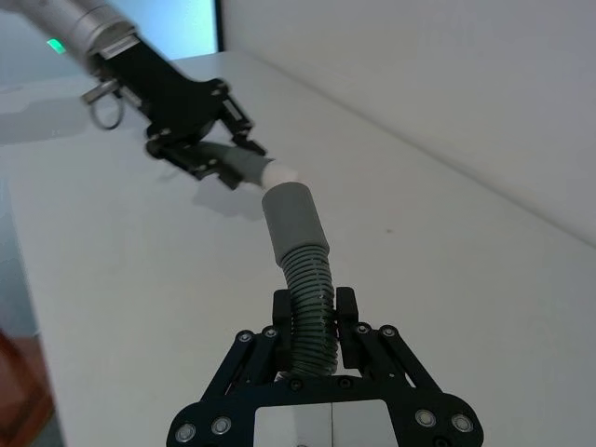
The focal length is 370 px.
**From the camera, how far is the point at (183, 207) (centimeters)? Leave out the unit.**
39.6

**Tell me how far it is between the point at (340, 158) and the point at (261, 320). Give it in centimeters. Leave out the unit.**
26.9

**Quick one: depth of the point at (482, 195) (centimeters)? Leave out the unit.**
45.7

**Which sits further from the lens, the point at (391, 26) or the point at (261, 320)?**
point at (391, 26)

